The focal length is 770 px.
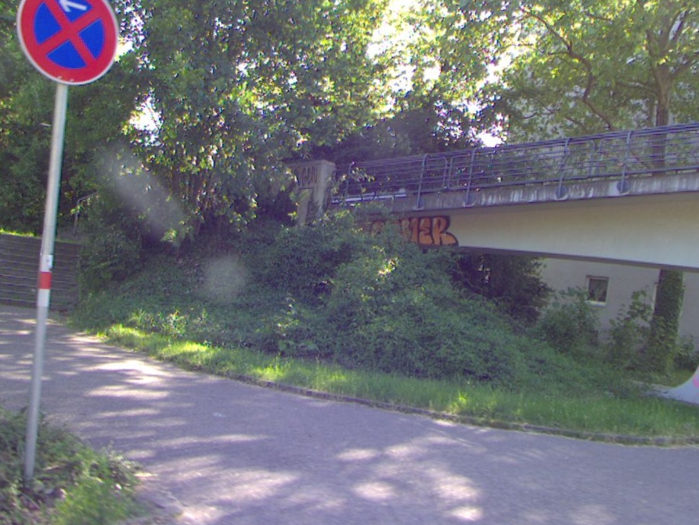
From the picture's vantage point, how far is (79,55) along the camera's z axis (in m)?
4.56

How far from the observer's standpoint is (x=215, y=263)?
17293mm

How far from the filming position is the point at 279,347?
501 inches

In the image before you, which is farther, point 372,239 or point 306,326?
point 372,239

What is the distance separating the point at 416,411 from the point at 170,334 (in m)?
5.49

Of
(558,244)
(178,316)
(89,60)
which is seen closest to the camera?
(89,60)

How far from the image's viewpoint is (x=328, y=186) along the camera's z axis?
1993cm

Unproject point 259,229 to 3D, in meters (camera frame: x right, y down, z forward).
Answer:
(-2.21, -0.75, 18.73)

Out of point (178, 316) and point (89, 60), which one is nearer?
point (89, 60)

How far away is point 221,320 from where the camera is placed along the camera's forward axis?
554 inches

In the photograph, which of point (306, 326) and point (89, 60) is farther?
point (306, 326)

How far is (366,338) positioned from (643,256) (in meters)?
7.16

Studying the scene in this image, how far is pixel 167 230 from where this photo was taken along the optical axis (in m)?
19.8

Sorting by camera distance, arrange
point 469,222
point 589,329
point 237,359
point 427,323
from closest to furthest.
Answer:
point 237,359 → point 427,323 → point 589,329 → point 469,222

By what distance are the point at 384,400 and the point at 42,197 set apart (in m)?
15.2

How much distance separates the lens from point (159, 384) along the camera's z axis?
917 cm

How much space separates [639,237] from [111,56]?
46.8 feet

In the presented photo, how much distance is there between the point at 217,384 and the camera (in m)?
9.79

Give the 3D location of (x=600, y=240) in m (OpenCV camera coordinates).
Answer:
(5.47, -0.44, 17.17)

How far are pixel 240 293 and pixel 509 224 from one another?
6.63m

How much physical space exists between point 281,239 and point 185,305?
2629mm

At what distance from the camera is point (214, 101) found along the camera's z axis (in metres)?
15.1

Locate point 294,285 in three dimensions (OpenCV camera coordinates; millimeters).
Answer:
(-1178, 482, 16327)
